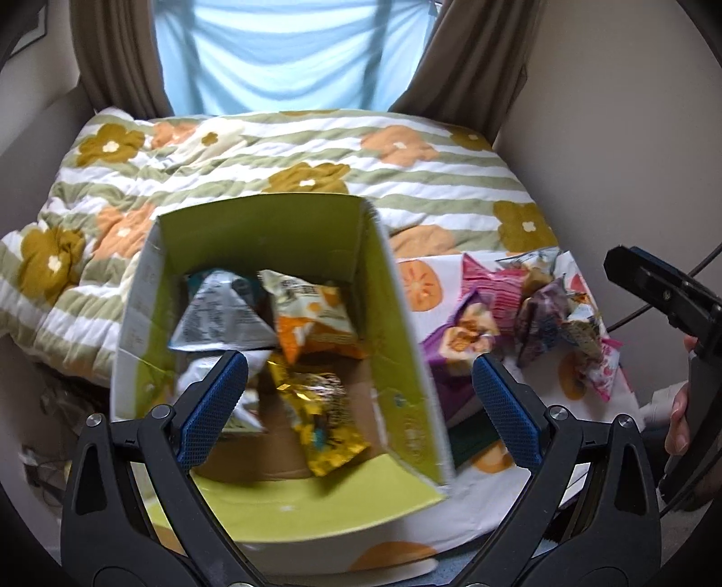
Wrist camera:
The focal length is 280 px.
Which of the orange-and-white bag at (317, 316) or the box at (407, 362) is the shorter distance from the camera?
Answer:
The box is in front.
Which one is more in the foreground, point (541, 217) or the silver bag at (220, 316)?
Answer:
It's the silver bag at (220, 316).
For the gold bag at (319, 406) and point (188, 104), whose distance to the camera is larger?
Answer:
I think point (188, 104).
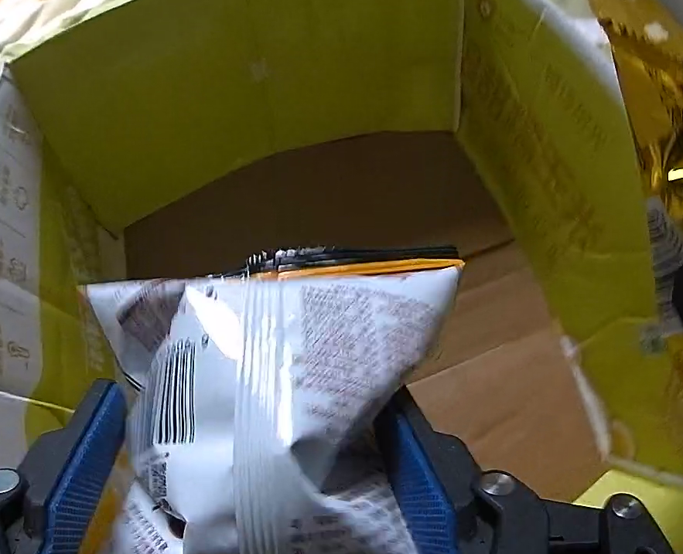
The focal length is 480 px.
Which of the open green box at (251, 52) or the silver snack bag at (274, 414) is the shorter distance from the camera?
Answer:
The silver snack bag is in front.
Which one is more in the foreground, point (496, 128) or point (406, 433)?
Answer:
It's point (406, 433).
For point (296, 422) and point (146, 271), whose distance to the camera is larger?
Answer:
I think point (146, 271).
